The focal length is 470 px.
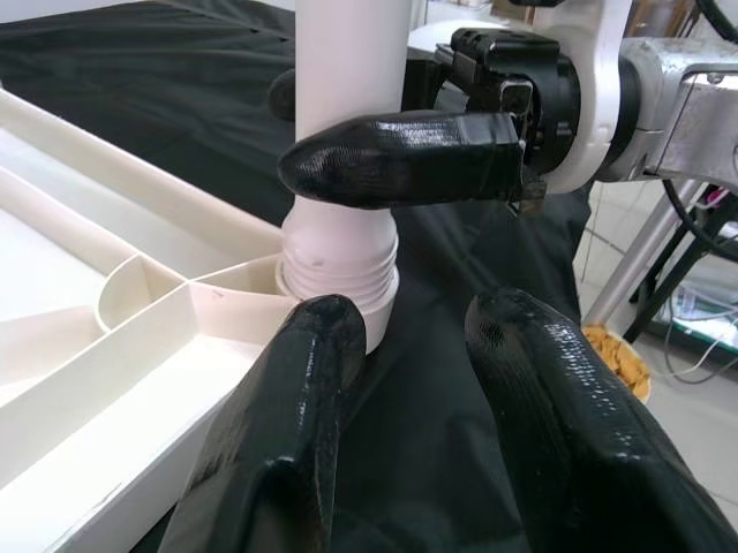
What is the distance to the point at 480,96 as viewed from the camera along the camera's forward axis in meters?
0.181

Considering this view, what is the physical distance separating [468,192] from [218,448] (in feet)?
0.365

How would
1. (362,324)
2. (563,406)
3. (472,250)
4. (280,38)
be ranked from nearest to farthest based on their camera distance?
(563,406) → (362,324) → (472,250) → (280,38)

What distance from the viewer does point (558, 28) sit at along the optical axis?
0.574 feet

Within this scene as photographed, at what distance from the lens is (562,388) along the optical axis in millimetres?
63

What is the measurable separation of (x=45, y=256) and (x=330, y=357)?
0.235 meters

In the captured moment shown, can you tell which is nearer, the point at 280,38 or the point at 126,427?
the point at 126,427

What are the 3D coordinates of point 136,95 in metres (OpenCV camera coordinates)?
(-0.209, -0.153, 0.404)

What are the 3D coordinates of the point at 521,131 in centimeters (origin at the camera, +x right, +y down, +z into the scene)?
(5.3, -5.1, 17.2)

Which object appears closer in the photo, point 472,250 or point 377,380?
point 377,380

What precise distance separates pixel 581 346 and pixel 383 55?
119 mm

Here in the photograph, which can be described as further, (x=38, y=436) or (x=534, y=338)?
(x=38, y=436)

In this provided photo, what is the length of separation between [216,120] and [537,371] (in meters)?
0.382

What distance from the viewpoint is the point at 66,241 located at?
0.797 ft

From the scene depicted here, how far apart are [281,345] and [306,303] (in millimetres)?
21

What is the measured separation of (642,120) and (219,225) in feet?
0.660

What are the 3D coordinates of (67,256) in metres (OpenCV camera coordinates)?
(-0.162, -0.008, 0.243)

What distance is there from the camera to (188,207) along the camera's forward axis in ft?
0.833

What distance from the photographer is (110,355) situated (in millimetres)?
169

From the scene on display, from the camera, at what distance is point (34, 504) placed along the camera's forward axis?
145 mm

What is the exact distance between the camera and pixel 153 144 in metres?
0.340

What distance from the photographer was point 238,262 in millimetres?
248

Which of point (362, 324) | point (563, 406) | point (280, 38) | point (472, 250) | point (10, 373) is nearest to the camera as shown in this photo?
point (563, 406)
